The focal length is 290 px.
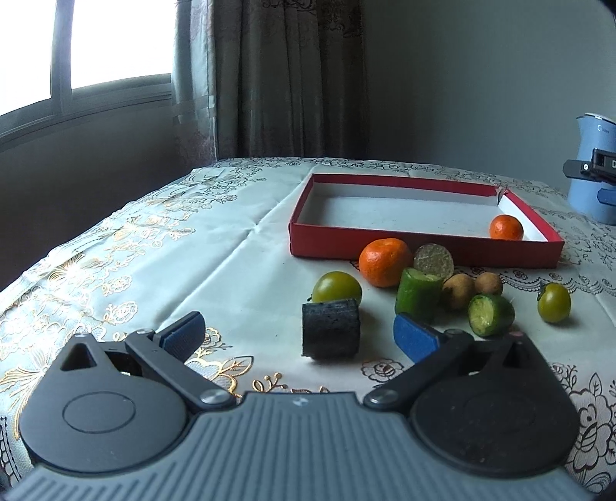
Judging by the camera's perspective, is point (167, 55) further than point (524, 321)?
Yes

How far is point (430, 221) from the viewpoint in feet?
1.133

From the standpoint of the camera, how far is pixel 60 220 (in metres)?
0.607

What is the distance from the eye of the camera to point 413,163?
649 millimetres

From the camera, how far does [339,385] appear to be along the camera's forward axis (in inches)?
5.63

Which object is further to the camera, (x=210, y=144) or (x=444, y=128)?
(x=444, y=128)

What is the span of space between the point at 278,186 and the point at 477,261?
1.150 ft

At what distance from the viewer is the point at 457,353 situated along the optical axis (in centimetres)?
7.7

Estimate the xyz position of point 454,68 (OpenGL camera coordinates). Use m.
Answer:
(0.670, 0.766, -0.946)

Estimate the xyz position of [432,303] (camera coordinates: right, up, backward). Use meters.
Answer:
(0.094, -0.042, -0.187)

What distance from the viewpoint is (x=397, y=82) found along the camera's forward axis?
113.7cm

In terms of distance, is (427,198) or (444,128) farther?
(444,128)

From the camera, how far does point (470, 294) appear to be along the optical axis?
0.190m

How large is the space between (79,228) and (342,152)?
1.119m

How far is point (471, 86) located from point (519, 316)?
3.893ft

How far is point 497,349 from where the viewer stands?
0.074 metres

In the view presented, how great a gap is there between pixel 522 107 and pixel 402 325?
4.143 ft
